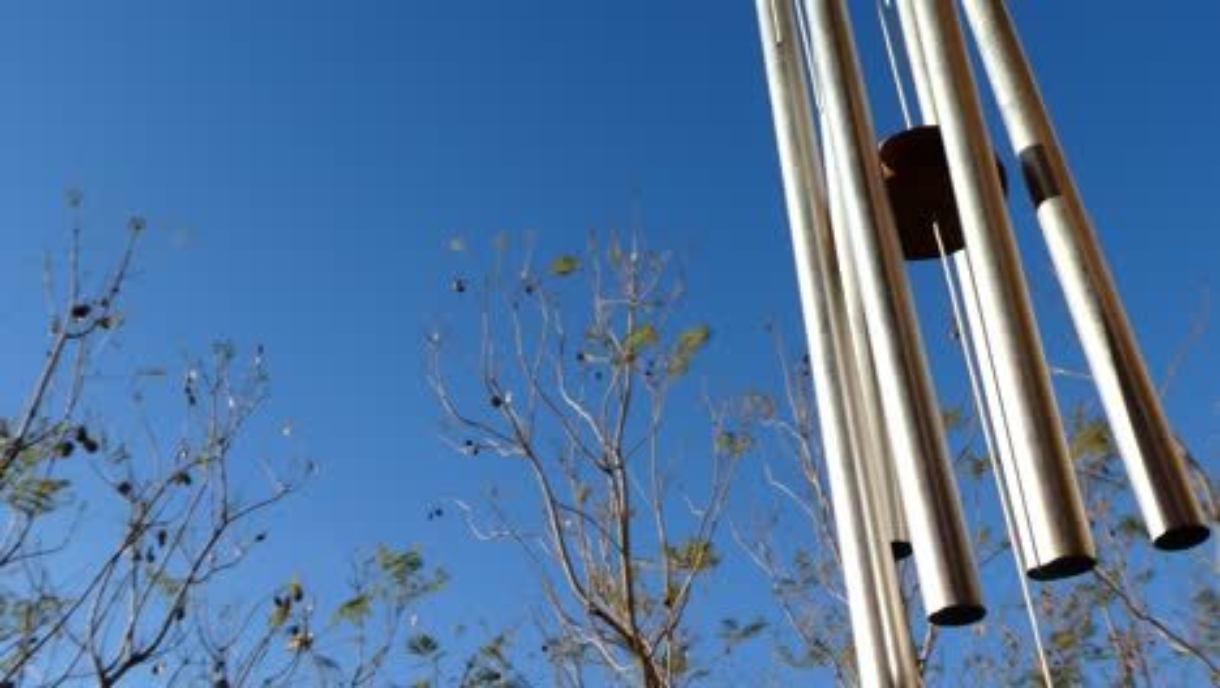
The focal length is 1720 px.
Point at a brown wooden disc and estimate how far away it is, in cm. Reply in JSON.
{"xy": [924, 191], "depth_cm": 85.3}
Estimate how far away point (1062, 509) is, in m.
0.696
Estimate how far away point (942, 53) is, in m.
0.844
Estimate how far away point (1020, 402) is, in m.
0.728
